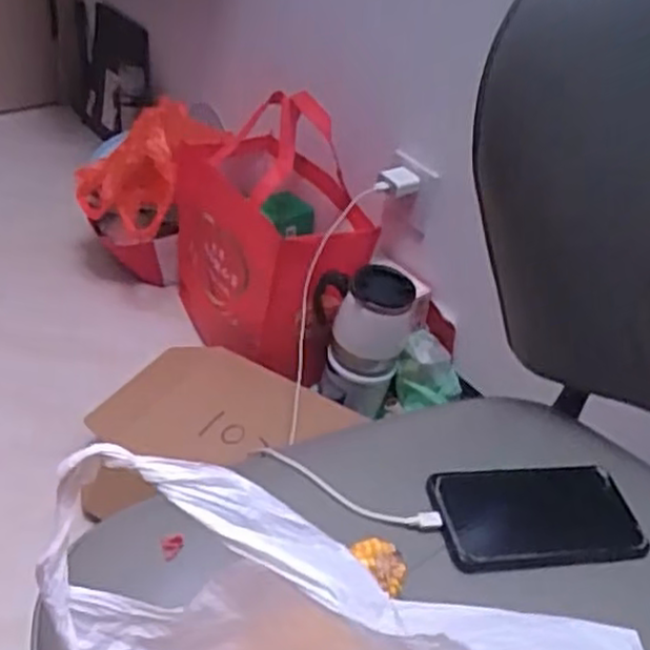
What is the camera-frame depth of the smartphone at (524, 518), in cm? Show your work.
Edges: (440, 529), (633, 514)
Actual size parallel to the image plane ~ 12.7 cm
Size in pixels = sqrt((633 - 440)**2 + (529 - 514)**2) = 194 px
Focal length ~ 770 px
Depth = focal length * actual size / size in pixels = 770 * 12.7 / 194 = 50.4 cm
